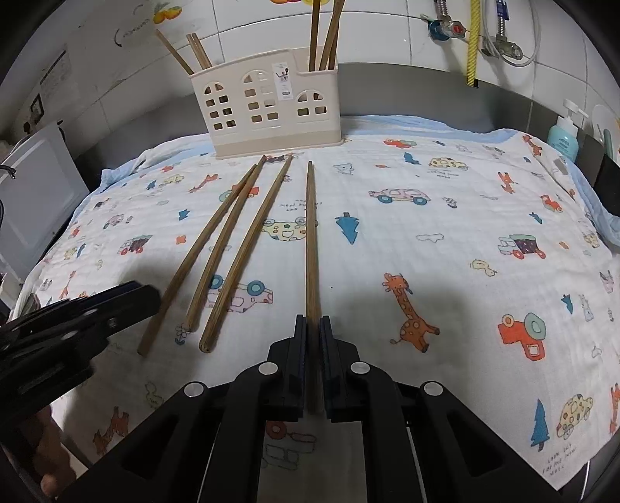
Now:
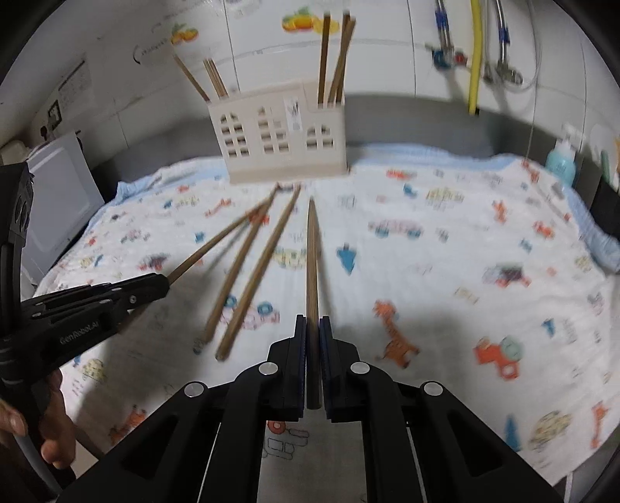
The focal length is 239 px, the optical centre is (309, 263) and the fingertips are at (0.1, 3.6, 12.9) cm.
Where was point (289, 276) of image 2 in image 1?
[283, 249]
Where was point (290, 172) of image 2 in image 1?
[280, 142]
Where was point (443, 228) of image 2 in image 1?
[449, 197]
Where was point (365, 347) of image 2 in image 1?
[377, 329]
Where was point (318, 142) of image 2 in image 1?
[310, 109]
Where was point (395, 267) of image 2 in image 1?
[403, 236]
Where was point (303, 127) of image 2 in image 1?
[294, 94]
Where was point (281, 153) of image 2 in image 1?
[270, 123]
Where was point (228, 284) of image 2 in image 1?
[214, 263]
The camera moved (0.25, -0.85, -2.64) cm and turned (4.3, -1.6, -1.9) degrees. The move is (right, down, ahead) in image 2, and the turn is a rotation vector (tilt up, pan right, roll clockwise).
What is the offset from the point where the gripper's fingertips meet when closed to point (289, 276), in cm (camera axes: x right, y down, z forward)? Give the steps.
Match in image 1: (283, 249)
Lens distortion: small
Without the rotation = (283, 249) rotated by (-4.3, 1.6, 1.9) degrees = (290, 266)
Parallax in y = 266 − 276 = -10 px
Pixels from centre = 266 − 263 = 3 px
Depth = (focal length × move down − pixels from centre × move ahead) ÷ parallax = (239 × (-0.85) − 3 × (-2.64)) ÷ (-10) = (-203.15 − (-7.92)) ÷ (-10) = -195.23 ÷ (-10) = 19.5 cm
Right of the camera = (x − centre x) × depth ÷ focal length = (289 − 309) × 19.5 ÷ 239 = -1.6 cm
Down from the camera = (y − centre y) × depth ÷ focal length = (276 − 263) × 19.5 ÷ 239 = 1.1 cm
From the fingertips = (right, down, depth) − fingertips = (-1.6, 1.1, 19.5) − (0.1, 3.6, 12.9) = (-1.7, -2.5, 6.6) cm
Between the fingers? no
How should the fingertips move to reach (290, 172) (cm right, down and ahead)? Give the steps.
Match in image 1: (280, 142)
Lens distortion: too large to triangulate
Depth by eye ≈ 33.1 cm
Right of the camera ≈ -2.7 cm
Down from the camera ≈ -13.3 cm
From the fingertips = (right, down, depth) − fingertips = (-2.7, -13.3, 33.1) − (0.1, 3.6, 12.9) = (-2.8, -16.9, 20.2) cm
Between the fingers? no
